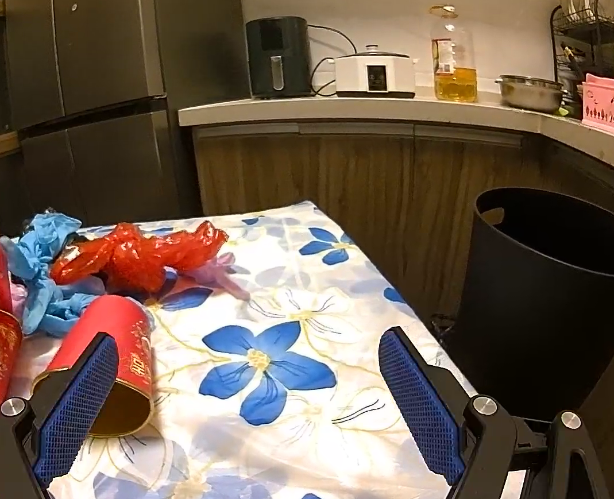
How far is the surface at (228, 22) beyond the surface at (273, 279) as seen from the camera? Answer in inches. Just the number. 29.2
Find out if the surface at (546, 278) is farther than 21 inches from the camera No
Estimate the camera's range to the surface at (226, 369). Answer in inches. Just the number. 9.0
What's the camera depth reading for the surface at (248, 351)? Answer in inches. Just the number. 9.7
